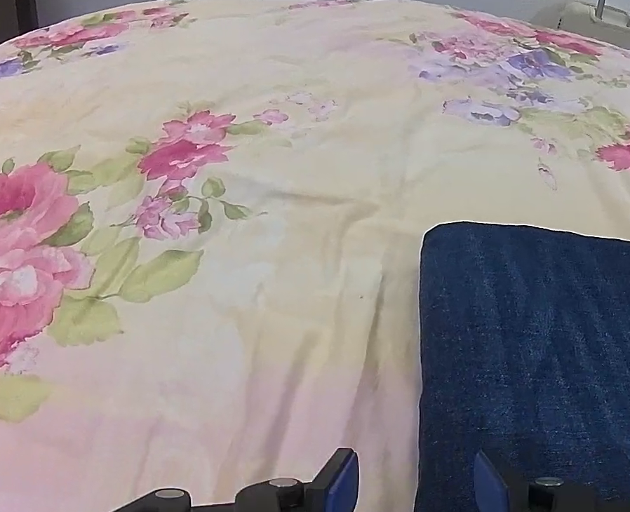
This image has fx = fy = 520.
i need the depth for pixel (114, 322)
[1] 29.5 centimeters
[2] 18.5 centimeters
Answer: 1
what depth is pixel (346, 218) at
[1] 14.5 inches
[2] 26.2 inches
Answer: 1
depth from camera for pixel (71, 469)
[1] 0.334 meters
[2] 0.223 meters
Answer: 2
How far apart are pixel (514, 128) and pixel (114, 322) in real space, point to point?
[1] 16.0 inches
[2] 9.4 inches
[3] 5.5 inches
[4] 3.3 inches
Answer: 1
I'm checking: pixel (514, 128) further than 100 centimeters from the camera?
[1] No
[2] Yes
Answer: 1
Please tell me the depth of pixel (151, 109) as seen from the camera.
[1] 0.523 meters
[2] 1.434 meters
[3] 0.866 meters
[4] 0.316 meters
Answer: 1
